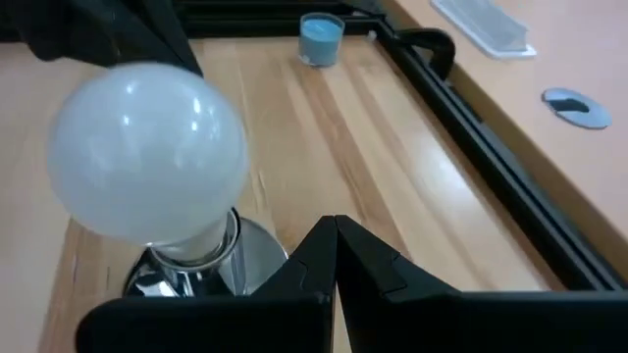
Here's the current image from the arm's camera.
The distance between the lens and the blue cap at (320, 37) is 35.6 centimeters.
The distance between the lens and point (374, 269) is 6.9 centimeters.
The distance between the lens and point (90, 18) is 12.5 centimeters.
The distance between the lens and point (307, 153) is 28.6 centimeters.
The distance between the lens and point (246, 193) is 24.9 centimeters.
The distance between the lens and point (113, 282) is 19.5 centimeters.
